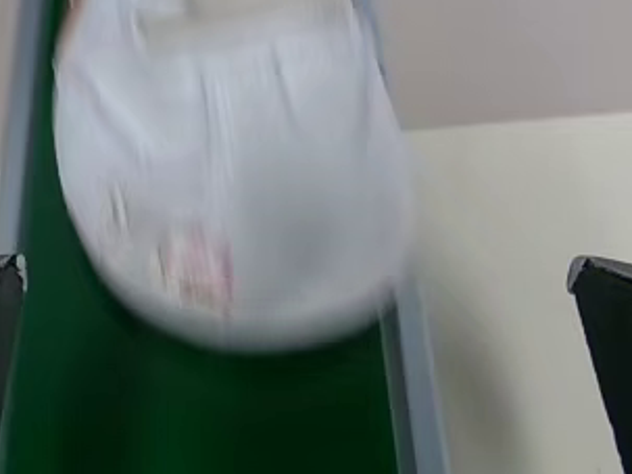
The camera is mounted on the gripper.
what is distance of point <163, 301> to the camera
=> 156 mm, roughly.
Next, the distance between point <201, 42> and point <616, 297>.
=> Roughly 104 mm in a straight line.
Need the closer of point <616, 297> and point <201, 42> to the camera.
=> Pretty sure it's point <616, 297>.
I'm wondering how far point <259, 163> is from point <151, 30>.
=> Just about 39 mm.
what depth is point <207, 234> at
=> 158 mm, roughly.
